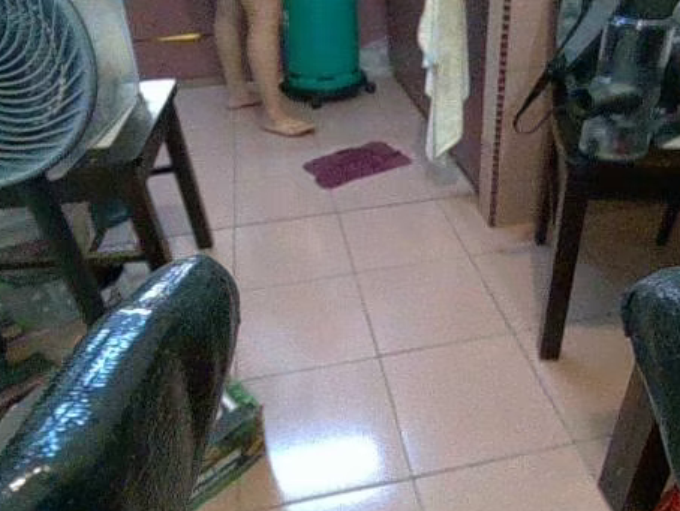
Tell me how much more distant the spot at pixel (393, 321) is than the spot at pixel (132, 206). Answer: 181 millimetres
If I drew a straight line from the spot at pixel (15, 87) to the spot at pixel (346, 370), how long would it be? Answer: 695 millimetres
Please report the distance between the lens and the spot at pixel (469, 72). Answer: 1439 millimetres
distance camera the spot at pixel (12, 363) Answer: 1186 millimetres
what's the real distance the spot at pixel (469, 72) to the spot at pixel (12, 363) Answer: 1149 millimetres
Report the depth value at the spot at pixel (589, 15). Answer: 976 millimetres
Which one is more in the foreground, the spot at pixel (15, 87) or the spot at pixel (346, 370)? Answer: the spot at pixel (15, 87)
Give me the direct distance from the spot at pixel (393, 321) to the spot at pixel (132, 206). Answer: 521 millimetres
